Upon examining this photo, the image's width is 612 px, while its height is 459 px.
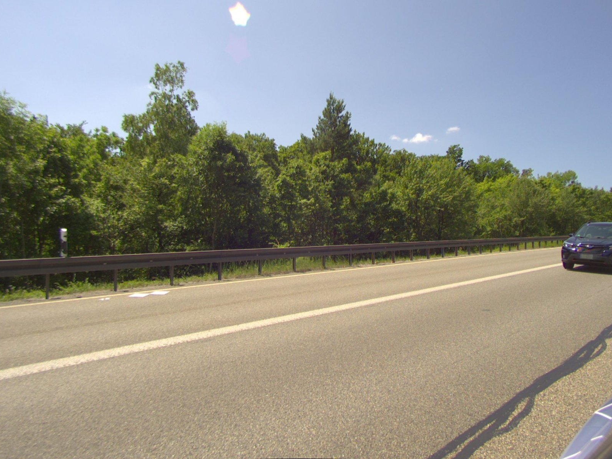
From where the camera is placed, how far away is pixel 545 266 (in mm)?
13852

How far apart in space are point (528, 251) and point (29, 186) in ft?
78.3

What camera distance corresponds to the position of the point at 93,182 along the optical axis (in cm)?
2040

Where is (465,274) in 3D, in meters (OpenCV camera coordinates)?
(4.82, 1.31, 11.54)

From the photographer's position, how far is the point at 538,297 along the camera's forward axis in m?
7.95

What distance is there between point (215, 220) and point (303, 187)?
5181 millimetres

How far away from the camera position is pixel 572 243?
13286mm

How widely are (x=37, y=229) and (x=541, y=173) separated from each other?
62.7m

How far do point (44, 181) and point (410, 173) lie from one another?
22.5m

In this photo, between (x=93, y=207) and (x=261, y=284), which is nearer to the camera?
(x=261, y=284)

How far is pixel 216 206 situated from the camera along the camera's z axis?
22.2 metres

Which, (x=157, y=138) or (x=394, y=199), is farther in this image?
(x=394, y=199)

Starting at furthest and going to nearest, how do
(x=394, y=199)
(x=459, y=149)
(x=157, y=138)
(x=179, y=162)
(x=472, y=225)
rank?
(x=459, y=149) → (x=472, y=225) → (x=394, y=199) → (x=157, y=138) → (x=179, y=162)

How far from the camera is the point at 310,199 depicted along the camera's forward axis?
2080 centimetres

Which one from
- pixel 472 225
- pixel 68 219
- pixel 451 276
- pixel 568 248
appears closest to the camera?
pixel 451 276

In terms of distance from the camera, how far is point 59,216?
1553 centimetres

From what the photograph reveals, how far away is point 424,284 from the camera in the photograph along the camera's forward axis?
951 centimetres

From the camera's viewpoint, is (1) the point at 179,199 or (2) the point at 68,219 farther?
(1) the point at 179,199

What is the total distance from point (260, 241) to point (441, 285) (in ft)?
48.3

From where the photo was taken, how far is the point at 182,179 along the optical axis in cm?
1911

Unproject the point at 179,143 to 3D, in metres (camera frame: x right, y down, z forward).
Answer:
(-7.54, -4.95, 22.49)

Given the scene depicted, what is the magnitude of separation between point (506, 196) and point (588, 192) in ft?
70.4

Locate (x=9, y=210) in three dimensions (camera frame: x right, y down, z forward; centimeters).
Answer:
(-1166, -71, 1483)
